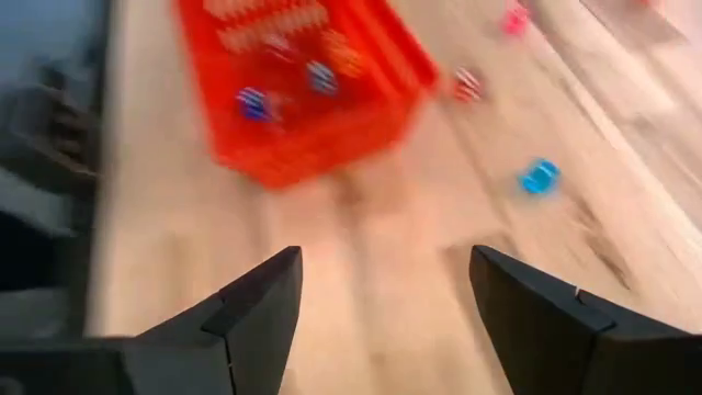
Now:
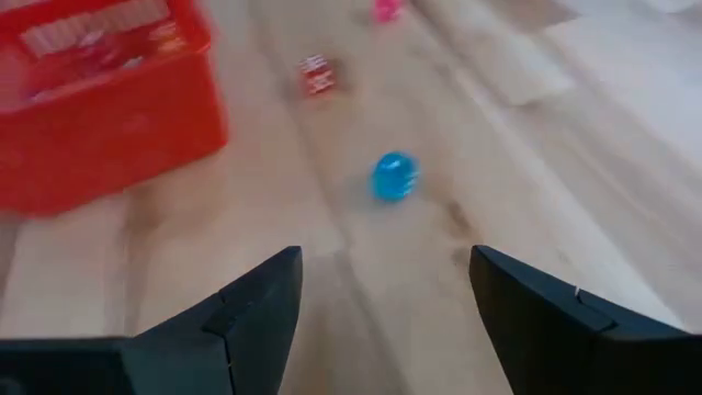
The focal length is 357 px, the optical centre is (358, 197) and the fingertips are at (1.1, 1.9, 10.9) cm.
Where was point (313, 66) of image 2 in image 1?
[462, 76]
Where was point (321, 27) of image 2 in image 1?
[457, 36]
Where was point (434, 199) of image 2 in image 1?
[568, 196]
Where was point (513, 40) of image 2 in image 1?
[622, 56]
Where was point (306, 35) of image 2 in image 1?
[446, 43]
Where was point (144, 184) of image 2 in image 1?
[339, 169]
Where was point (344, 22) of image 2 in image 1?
[476, 32]
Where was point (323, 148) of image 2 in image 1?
[477, 148]
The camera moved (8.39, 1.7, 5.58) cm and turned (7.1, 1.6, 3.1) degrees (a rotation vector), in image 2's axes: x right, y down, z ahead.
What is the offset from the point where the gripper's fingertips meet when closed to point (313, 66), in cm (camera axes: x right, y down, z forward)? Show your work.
In image 1: (462, 76)
Lens distortion: small
Without the rotation = (462, 76) rotated by (-7.1, -1.6, -3.1) degrees = (443, 119)
Disparity in x = 443 - 313 = 130 px
Pixels from centre = 443 - 358 = 85 px
Depth = (focal length * move right - pixels from centre * move ahead) / disparity = (357 * 8.39 - 85 * 5.58) / 130 = (2995.23 - 474.3) / 130 = 2520.93 / 130 = 19.4 cm
Right of the camera = (x - centre x) * depth / focal length = (313 - 358) * 19.4 / 357 = -2.4 cm
Down from the camera = (y - centre y) * depth / focal length = (66 - 197) * 19.4 / 357 = -7.1 cm
From the fingertips = (right, down, depth) - fingertips = (-2.4, -7.1, 19.4) - (1.1, 1.9, 10.9) = (-3.5, -9.0, 8.5) cm
Between the fingers? no
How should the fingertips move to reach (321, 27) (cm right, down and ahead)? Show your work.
In image 1: (457, 36)
Lens distortion: small
Without the rotation = (457, 36) rotated by (-7.1, -1.6, -3.1) degrees = (435, 83)
Disparity in x = 435 - 321 = 114 px
Pixels from centre = 435 - 358 = 77 px
Depth = (focal length * move right - pixels from centre * move ahead) / disparity = (357 * 8.39 - 77 * 5.58) / 114 = (2995.23 - 429.66) / 114 = 2565.57 / 114 = 22.5 cm
Right of the camera = (x - centre x) * depth / focal length = (321 - 358) * 22.5 / 357 = -2.3 cm
Down from the camera = (y - centre y) * depth / focal length = (27 - 197) * 22.5 / 357 = -10.7 cm
From the fingertips = (right, down, depth) - fingertips = (-2.3, -10.7, 22.5) - (1.1, 1.9, 10.9) = (-3.4, -12.6, 11.6) cm
Between the fingers? no
